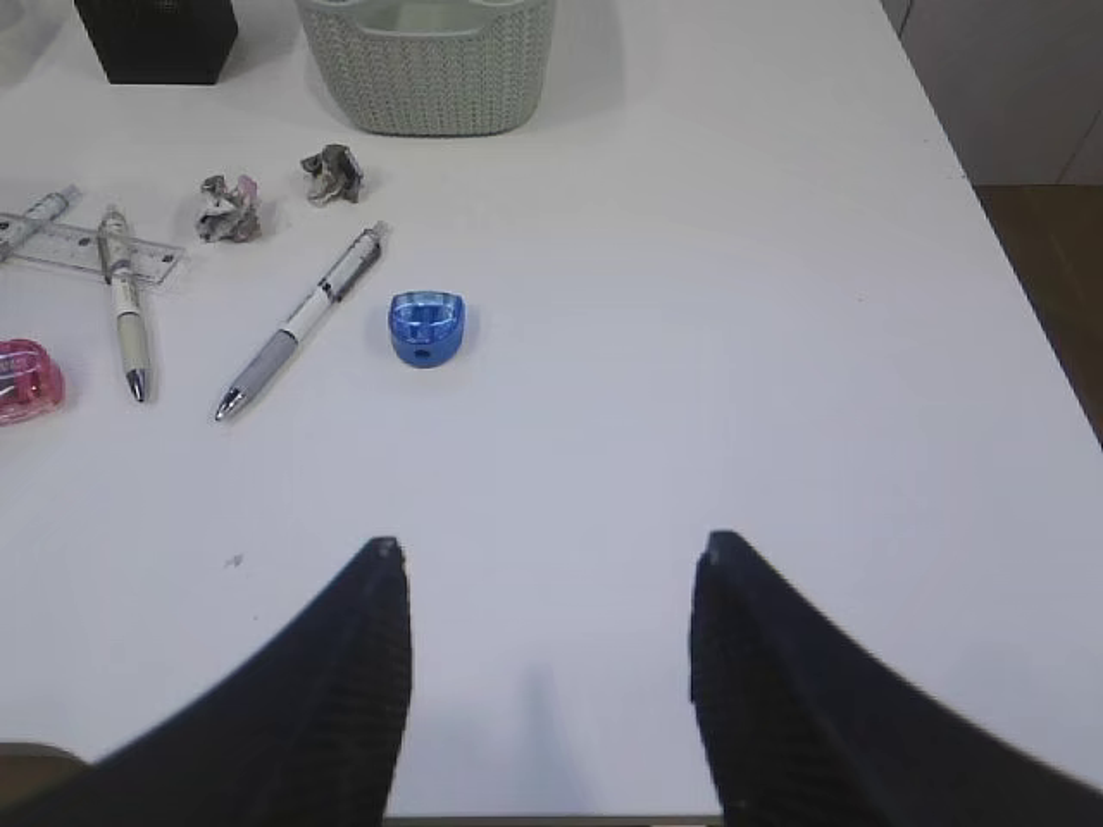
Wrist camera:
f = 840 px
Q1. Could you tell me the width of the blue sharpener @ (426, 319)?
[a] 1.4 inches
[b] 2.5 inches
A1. [a] 1.4 inches

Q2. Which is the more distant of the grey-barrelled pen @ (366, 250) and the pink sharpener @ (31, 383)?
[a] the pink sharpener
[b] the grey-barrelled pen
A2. [b] the grey-barrelled pen

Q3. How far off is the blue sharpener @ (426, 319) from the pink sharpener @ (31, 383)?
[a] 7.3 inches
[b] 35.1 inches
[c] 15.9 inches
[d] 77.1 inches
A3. [a] 7.3 inches

